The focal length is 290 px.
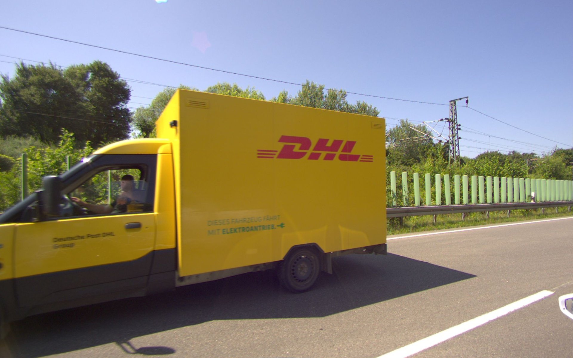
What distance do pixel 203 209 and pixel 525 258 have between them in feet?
21.3

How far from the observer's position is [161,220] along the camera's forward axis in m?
3.20

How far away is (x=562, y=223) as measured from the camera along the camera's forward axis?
11.4m

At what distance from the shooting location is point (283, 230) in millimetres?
3792

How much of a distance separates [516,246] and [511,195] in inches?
398

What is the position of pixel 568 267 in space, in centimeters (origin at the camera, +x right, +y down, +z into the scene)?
(516, 153, 542)

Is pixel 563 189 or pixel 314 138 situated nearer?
pixel 314 138

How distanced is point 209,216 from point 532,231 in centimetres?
1056

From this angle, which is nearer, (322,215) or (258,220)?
(258,220)

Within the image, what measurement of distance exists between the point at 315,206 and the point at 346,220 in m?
0.63

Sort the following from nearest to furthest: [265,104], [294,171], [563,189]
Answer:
1. [265,104]
2. [294,171]
3. [563,189]

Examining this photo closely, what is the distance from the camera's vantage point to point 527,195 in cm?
1582

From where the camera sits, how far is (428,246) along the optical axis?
6897 mm

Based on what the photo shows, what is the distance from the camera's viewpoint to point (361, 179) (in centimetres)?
455

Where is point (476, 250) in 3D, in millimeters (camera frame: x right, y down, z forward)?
(4198, 1482, 6577)

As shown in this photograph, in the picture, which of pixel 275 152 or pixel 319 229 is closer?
pixel 275 152

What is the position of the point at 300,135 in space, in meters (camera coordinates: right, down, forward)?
(0.15, -0.59, 3.95)

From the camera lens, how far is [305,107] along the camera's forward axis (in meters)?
4.01

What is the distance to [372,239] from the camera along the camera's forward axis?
4617 mm

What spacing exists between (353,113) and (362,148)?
1.76 ft

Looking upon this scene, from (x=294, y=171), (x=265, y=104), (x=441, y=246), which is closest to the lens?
(x=265, y=104)

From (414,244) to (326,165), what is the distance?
2.48 m

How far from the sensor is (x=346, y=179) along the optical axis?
4378 mm
